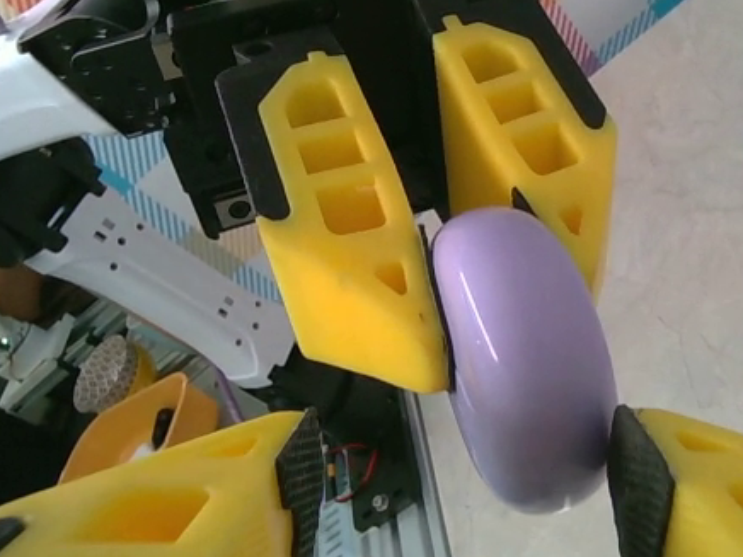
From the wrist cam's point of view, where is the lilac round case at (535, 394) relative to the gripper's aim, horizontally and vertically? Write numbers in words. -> Right: one centimetre / up: one centimetre.
